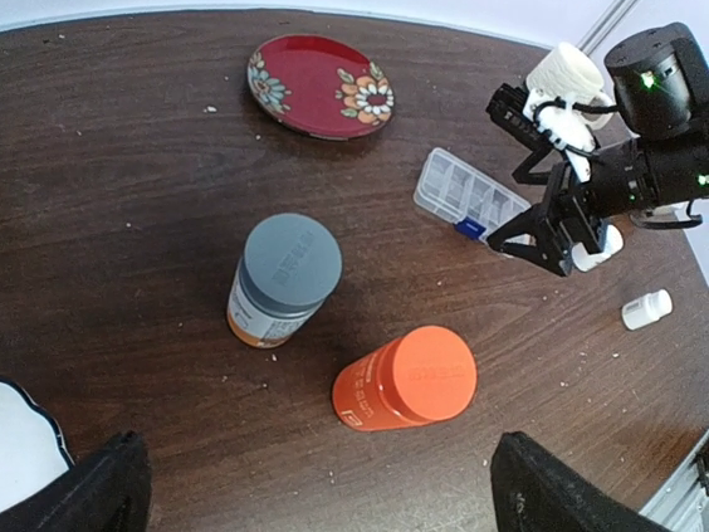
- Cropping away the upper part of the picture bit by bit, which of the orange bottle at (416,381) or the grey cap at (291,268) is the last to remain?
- the orange bottle
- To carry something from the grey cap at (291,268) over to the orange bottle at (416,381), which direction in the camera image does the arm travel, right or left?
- right
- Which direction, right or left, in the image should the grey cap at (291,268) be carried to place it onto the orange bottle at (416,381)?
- right
